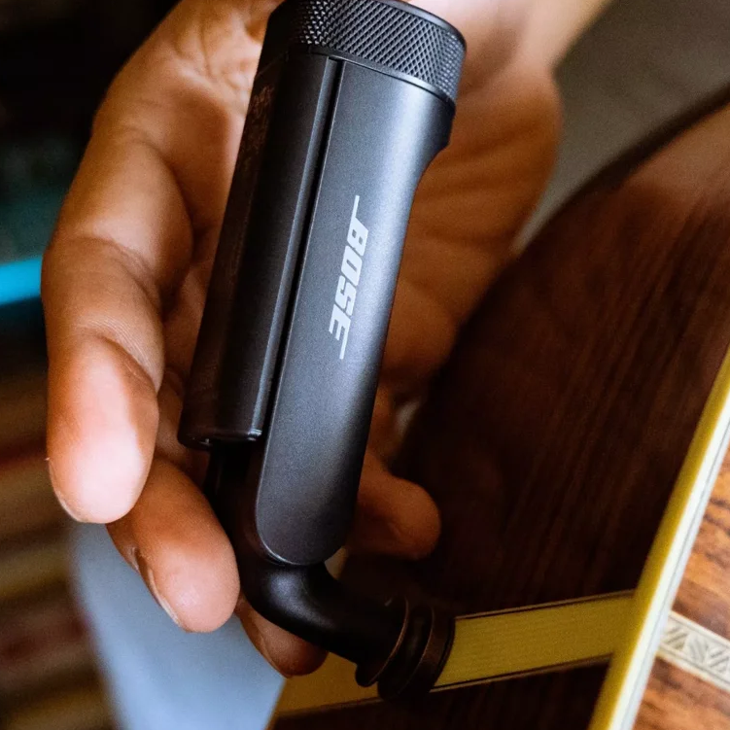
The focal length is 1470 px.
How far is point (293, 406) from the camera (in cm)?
20.5
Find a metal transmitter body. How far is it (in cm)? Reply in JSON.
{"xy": [316, 306], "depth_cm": 20.7}
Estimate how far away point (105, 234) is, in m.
0.23
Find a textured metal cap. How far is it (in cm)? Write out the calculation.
Pixel: (367, 33)
Edge pixels: (274, 10), (463, 56)
Span in pixels = √((463 − 274)² + (56 − 10)²) = 195 px
Actual span ≈ 2.8 cm
Distance from the camera = focal length × actual span ÷ span in pixels = 1470 × 2.8 ÷ 195 = 21.1 cm
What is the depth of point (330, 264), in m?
0.21
